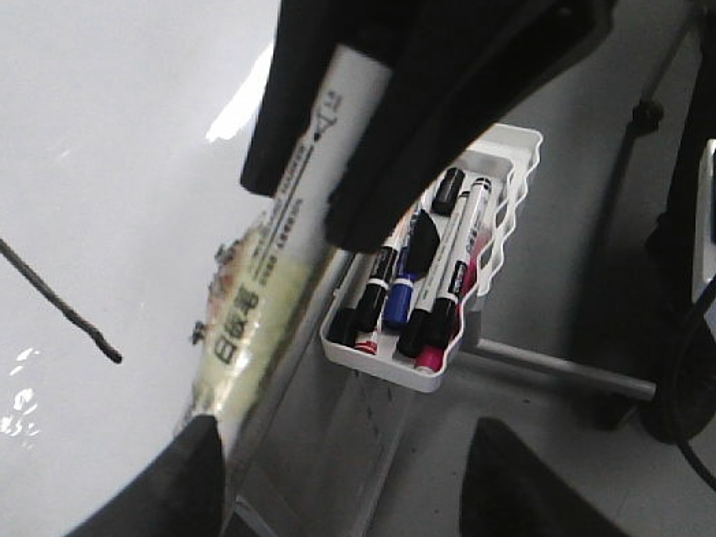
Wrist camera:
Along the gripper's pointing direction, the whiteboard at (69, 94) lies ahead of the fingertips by 16.5 centimetres.
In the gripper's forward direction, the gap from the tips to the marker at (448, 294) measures 31.8 centimetres.
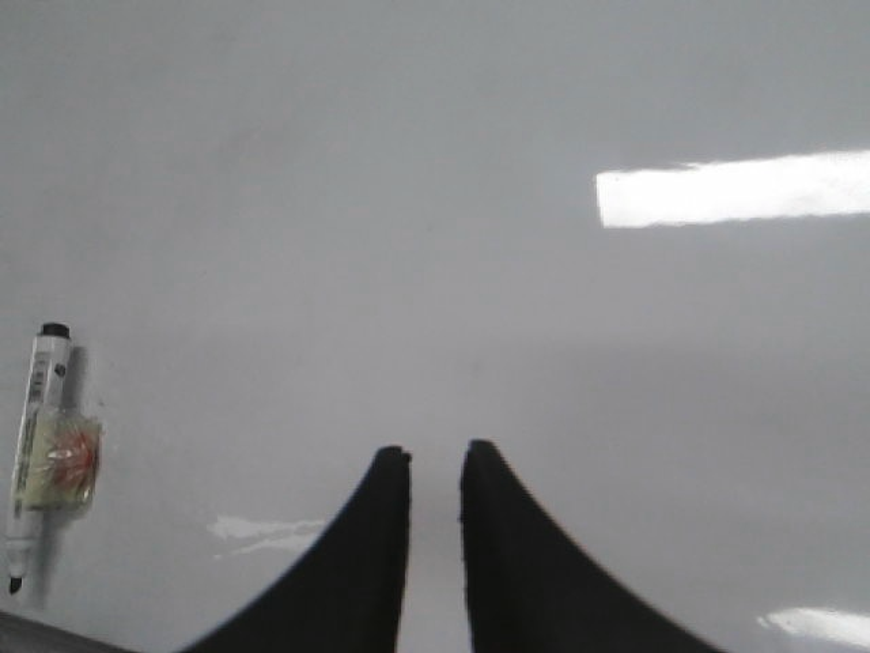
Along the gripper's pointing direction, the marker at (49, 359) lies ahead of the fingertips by 22.9 centimetres.
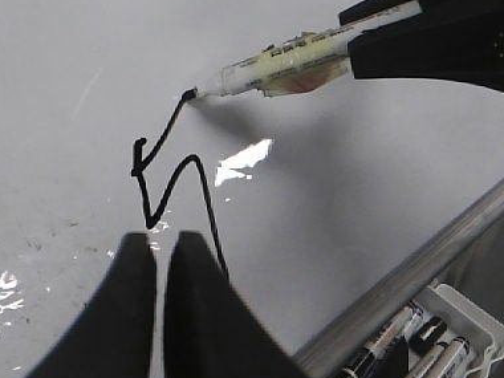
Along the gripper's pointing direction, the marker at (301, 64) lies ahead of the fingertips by 20.0 centimetres.
